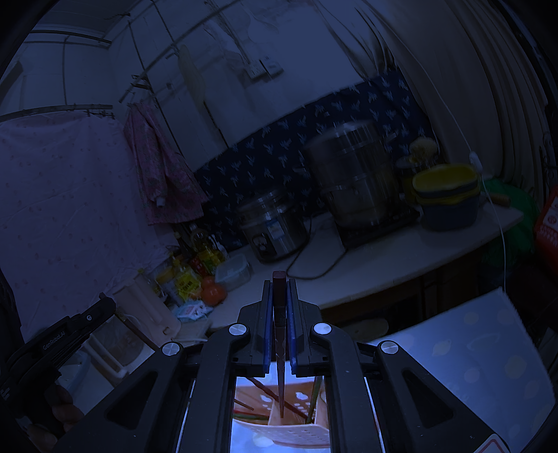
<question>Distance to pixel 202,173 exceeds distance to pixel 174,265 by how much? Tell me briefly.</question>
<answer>Just about 21.7 cm.</answer>
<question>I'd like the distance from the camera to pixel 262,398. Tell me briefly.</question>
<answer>Approximately 25.6 cm.</answer>
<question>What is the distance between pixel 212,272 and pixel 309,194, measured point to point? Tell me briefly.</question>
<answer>59.8 cm</answer>
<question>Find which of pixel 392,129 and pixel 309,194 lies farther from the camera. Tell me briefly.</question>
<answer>Pixel 309,194 is more distant.</answer>
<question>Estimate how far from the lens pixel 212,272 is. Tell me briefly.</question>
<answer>About 96.3 cm.</answer>
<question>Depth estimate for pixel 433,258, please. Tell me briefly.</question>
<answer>About 44.6 cm from the camera.</answer>
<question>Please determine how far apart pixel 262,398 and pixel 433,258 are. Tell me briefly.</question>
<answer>About 49.2 cm, straight-line.</answer>
